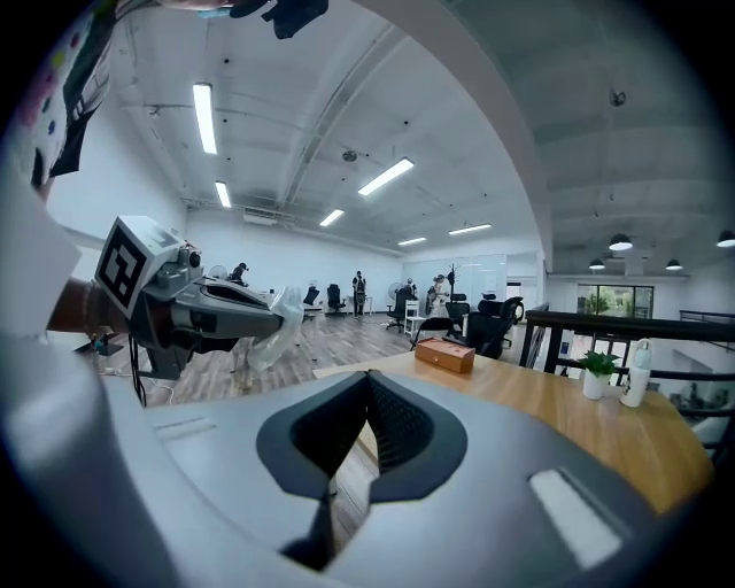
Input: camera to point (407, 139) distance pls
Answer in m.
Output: around 2.48 metres
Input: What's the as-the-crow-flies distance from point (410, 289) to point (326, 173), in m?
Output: around 3.75 metres
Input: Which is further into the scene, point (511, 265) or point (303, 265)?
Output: point (303, 265)
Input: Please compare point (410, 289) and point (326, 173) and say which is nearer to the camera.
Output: point (326, 173)
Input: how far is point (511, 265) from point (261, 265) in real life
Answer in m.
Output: around 7.66 metres
